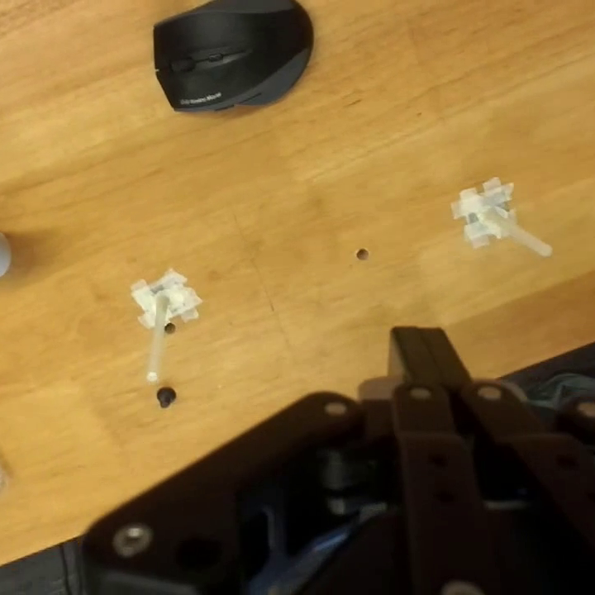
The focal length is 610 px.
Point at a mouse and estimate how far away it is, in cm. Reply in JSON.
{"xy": [234, 46], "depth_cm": 37.0}
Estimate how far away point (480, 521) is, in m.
0.083
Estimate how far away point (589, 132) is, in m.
0.448
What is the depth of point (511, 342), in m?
0.511
